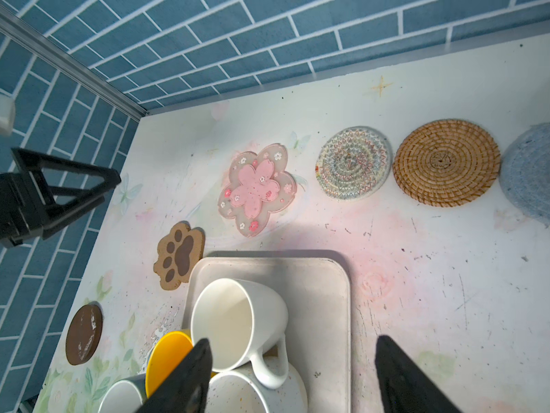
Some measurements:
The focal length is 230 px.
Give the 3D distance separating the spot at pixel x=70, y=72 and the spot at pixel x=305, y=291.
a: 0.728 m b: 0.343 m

a

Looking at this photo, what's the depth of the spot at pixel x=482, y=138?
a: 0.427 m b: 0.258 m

b

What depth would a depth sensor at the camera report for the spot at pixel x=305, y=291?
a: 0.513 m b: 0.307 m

b

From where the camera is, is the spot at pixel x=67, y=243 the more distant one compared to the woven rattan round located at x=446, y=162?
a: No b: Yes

b

